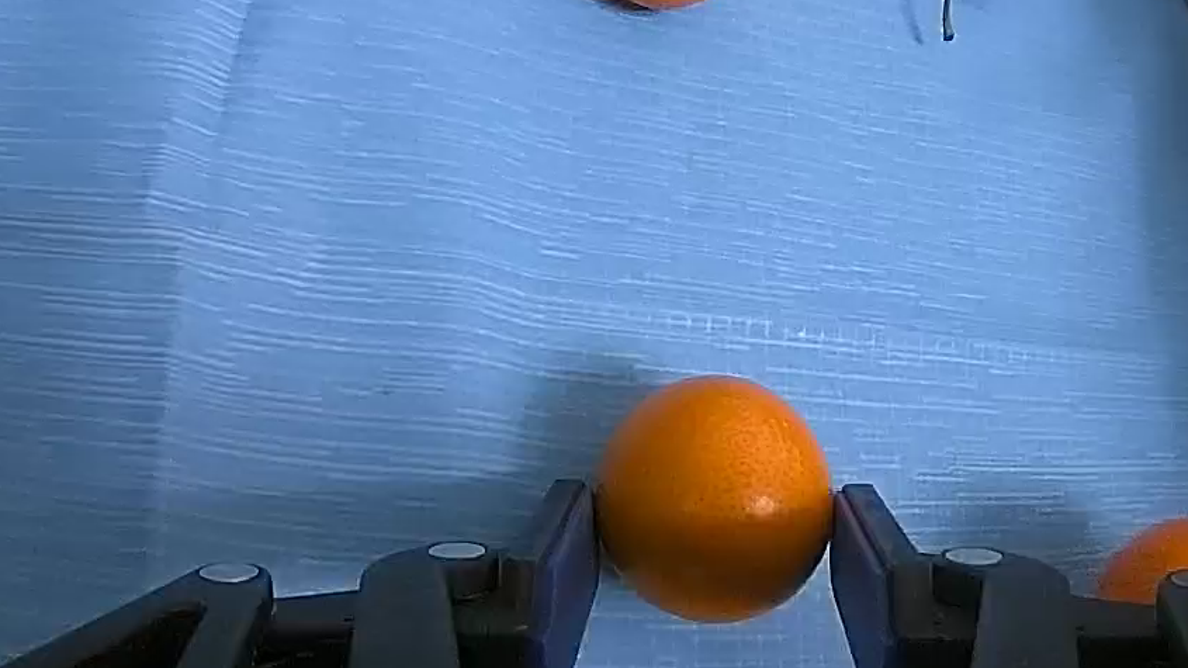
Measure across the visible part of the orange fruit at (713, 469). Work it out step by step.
True size: about 3.6 cm
Endpoints: (713, 377), (713, 620)
Size in pixels = 620 - 377 = 243 px
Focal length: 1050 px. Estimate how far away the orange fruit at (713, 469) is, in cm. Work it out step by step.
Distance from the camera = focal length * true size / size in pixels = 1050 * 3.6 / 243 = 15.6 cm
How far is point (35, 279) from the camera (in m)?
0.156
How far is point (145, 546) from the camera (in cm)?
14.8
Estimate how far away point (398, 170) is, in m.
0.190
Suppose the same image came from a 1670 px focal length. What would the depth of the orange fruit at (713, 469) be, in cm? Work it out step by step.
Distance from the camera = focal length * true size / size in pixels = 1670 * 3.6 / 243 = 24.7 cm
